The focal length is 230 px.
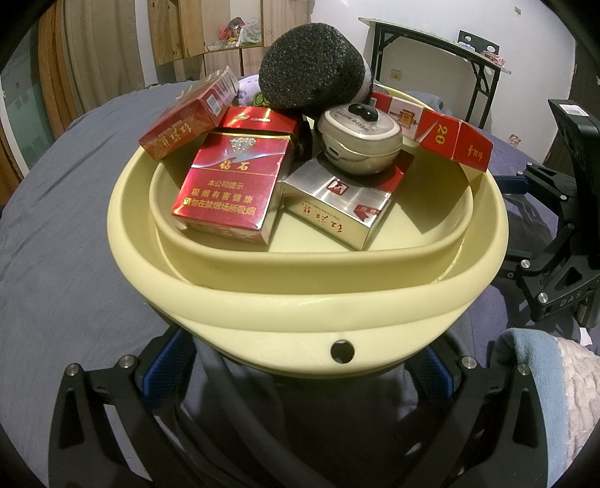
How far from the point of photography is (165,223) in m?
0.101

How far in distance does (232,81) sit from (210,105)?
51mm

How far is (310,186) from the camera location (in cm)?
11.8

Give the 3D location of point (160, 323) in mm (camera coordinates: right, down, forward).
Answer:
(-72, 40, 100)

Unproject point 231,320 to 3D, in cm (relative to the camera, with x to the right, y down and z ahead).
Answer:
(-1.9, 2.0, 6.0)

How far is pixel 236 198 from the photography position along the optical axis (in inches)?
4.27

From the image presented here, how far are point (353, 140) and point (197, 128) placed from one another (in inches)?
3.49

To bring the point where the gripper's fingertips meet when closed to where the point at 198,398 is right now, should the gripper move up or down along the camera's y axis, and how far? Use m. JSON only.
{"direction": "down", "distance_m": 0.034}

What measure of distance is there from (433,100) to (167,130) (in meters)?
0.316

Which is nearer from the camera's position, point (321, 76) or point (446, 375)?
point (446, 375)

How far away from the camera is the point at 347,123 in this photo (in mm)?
104

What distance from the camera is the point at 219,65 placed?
118.6 cm

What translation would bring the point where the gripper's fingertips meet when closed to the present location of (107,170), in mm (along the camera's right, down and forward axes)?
(-207, -117, 44)

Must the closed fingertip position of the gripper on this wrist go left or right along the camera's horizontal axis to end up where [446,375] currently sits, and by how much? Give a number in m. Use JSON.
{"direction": "right", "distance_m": 0.056}

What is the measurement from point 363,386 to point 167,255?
0.117 m

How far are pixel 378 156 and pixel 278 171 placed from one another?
0.052 m

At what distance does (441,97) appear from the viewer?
1259mm

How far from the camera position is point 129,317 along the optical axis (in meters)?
0.099

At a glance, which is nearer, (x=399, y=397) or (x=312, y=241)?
(x=399, y=397)

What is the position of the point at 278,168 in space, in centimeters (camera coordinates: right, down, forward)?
(-1.0, -4.0, 11.3)

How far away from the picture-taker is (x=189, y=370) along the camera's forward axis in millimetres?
87

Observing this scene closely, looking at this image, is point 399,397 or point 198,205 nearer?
point 399,397

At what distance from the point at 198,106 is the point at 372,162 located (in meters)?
0.102

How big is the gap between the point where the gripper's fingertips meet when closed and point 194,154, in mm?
124

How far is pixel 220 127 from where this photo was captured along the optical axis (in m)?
0.125
